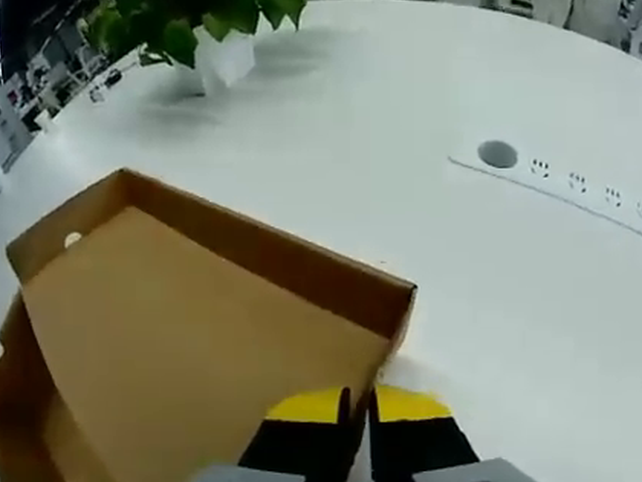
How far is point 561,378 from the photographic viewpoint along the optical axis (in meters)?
0.153

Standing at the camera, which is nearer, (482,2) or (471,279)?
(471,279)

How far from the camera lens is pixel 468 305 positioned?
0.201 meters

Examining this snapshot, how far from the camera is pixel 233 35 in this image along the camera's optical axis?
430 mm

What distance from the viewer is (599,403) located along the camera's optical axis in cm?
13.2

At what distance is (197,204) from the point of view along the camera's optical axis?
212mm

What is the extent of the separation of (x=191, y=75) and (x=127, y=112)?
245 mm

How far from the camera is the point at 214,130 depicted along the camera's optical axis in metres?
0.409

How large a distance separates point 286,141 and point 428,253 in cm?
20.8

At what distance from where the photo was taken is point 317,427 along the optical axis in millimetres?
80

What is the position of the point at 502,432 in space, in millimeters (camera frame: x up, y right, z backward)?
(-117, 106, -147)

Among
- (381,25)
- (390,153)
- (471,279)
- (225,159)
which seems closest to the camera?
(471,279)

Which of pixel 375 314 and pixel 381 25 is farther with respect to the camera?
pixel 381 25

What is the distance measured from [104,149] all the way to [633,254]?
2.579ft

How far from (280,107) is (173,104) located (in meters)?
0.259

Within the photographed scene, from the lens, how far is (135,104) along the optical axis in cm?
59.7

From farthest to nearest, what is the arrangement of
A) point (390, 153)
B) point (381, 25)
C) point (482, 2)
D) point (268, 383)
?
1. point (482, 2)
2. point (381, 25)
3. point (390, 153)
4. point (268, 383)

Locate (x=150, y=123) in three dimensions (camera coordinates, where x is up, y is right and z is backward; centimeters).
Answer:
(21.0, -31.3, -49.8)

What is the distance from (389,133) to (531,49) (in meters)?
0.370

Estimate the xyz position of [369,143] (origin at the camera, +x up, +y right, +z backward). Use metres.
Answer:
(0.101, 0.048, -0.318)

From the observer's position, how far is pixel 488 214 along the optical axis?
9.34 inches

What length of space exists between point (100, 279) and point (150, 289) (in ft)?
0.193

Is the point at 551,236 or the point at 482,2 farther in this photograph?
the point at 482,2
